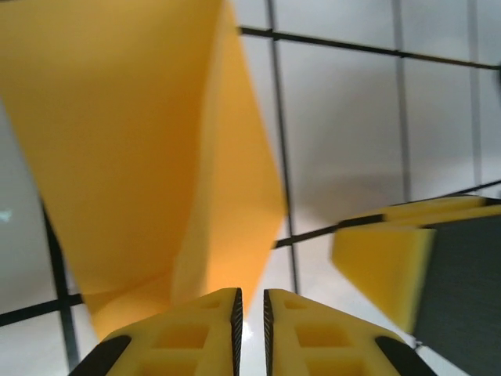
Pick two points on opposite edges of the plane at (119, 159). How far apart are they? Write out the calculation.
Actual size ≈ 9.3 cm
Endpoints: (36, 183), (262, 120)
Size in pixels = √((262 - 36)² + (183 - 120)²) = 235 px
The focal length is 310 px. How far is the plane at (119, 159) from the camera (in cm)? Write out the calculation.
Distance from the camera = focal length · actual size / size in pixels = 310 · 9.3 / 235 = 12.3 cm
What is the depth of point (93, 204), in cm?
10.9
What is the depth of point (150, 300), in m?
0.121
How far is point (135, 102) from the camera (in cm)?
11.6
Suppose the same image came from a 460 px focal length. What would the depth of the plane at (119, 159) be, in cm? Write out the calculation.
Distance from the camera = focal length · actual size / size in pixels = 460 · 9.3 / 235 = 18.2 cm
